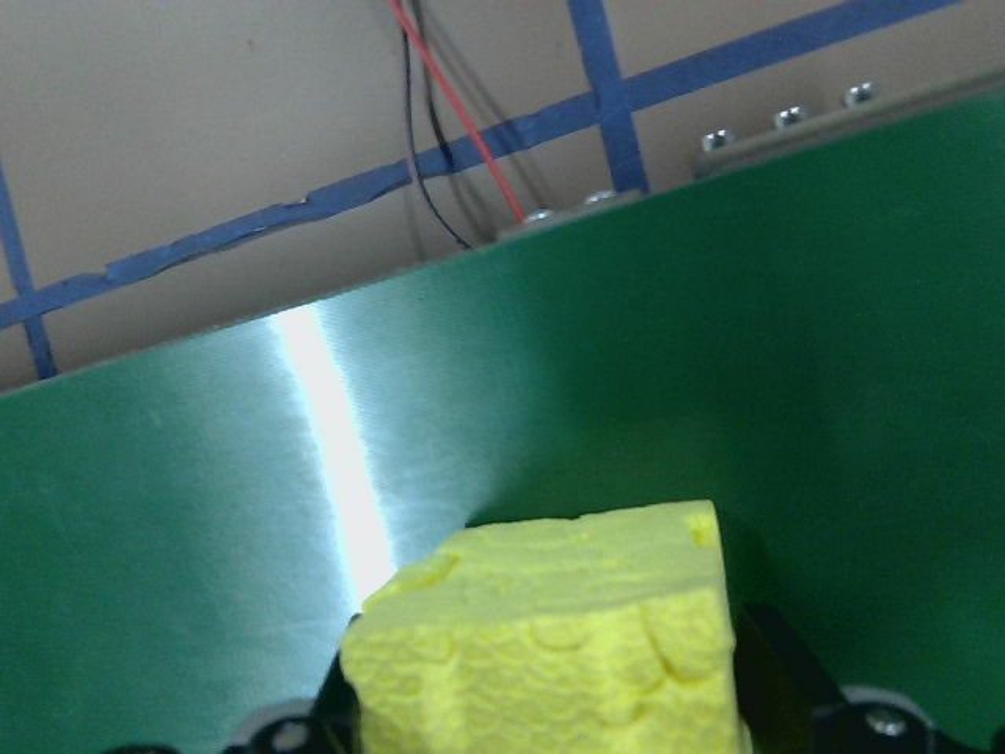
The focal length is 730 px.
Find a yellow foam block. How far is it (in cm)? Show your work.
Location: (550, 635)
Endpoints: (344, 670), (729, 624)
Apparent span = sqrt((729 - 344)^2 + (670 - 624)^2) = 388 px
Real span: about 6.5 cm
Depth = focal length * real span / apparent span = 730 * 6.5 / 388 = 12.2 cm
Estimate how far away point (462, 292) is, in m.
0.170
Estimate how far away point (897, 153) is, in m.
0.144
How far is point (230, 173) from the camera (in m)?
0.262
